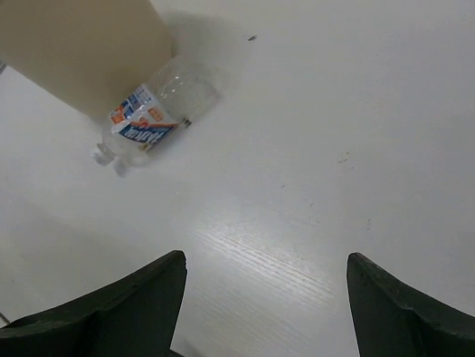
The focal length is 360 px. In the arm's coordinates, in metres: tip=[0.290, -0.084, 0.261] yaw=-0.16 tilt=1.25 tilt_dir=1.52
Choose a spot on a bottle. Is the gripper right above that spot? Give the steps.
Bottle: at (175, 95)
Spot straight below the gripper: (343, 315)
Offset right in the picture: about -0.220 m
Offset up in the picture: about 0.307 m
Picture right, in the arm's axes = (cos(yaw), sin(yaw)) = (cos(-0.16), sin(-0.16)) = (0.987, -0.159)
Picture up, in the arm's axes = (-sin(yaw), cos(yaw)) = (0.159, 0.987)
Move = offset right * picture right + offset up * picture up = -0.220 * (0.987, -0.159) + 0.307 * (0.159, 0.987) = (-0.168, 0.338) m
New position = tip + move = (0.290, -0.084) + (-0.168, 0.338) = (0.122, 0.254) m
Distance to move = sqrt((-0.168)^2 + 0.338^2) = 0.377 m
Lined up (within 0.02 m)? 0.377 >= 0.02, so no
